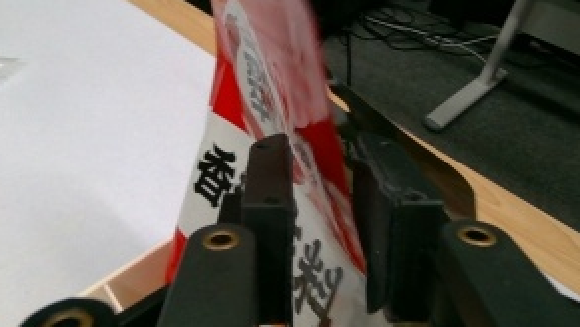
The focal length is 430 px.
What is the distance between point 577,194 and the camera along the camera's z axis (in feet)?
4.282

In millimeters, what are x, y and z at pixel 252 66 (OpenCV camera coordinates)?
(-10, -26, 116)

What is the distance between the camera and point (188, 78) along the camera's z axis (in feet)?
1.374

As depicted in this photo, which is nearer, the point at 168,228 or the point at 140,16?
the point at 168,228

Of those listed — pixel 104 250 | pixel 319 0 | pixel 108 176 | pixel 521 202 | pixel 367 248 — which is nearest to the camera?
pixel 367 248

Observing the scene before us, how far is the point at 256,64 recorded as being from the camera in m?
0.112

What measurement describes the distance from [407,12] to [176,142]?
189.4 cm

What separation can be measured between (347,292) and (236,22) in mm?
71

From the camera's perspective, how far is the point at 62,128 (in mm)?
356

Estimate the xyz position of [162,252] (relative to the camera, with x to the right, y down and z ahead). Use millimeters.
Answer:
(-68, 47, 233)

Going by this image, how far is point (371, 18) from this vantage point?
1924 mm

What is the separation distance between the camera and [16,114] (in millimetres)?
361

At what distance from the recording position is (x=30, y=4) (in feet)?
1.586

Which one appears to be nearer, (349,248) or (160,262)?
(349,248)

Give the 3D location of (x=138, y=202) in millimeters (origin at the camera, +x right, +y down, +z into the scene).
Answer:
(-110, 28, 314)

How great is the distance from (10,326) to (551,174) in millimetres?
1474

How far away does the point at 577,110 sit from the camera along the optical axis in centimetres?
159.4

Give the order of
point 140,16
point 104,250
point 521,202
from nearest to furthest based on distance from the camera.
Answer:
point 104,250 < point 521,202 < point 140,16

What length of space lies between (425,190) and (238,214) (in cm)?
3.6

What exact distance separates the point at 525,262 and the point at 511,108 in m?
1.695

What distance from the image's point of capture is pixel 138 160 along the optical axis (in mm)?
341

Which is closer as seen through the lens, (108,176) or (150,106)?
(108,176)

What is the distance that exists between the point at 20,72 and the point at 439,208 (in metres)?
0.438
